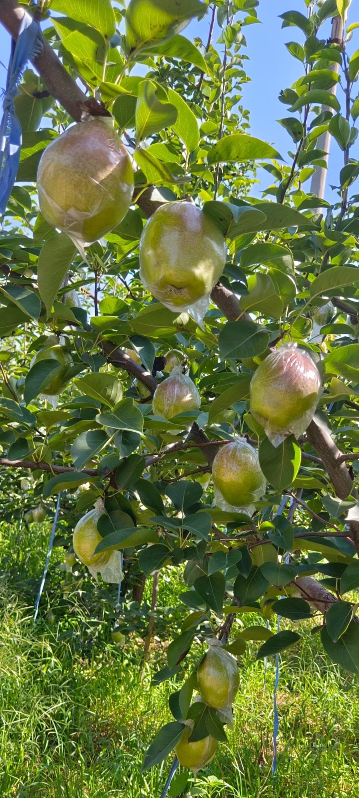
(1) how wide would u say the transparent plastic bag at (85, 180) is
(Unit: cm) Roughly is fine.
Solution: 11cm
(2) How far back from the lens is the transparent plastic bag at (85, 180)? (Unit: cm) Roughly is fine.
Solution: 91cm
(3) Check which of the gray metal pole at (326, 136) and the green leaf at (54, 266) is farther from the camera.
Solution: The gray metal pole
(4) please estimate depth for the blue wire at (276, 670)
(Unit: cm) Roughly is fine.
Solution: 219cm
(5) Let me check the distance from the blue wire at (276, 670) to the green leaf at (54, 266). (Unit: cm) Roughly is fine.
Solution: 151cm
